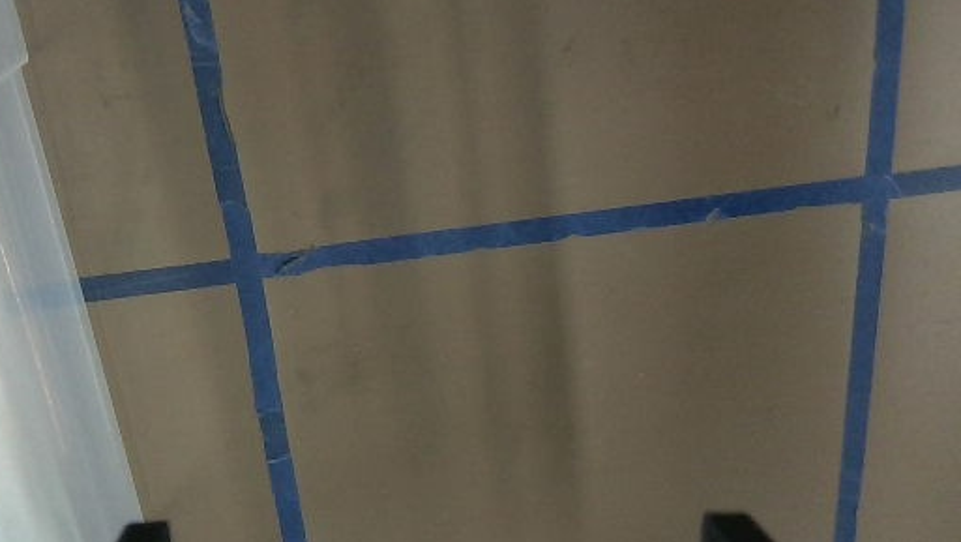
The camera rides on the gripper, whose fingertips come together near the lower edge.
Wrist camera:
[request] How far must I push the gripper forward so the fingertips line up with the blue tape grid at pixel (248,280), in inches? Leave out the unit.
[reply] 6.7
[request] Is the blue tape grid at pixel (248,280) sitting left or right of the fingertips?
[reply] left
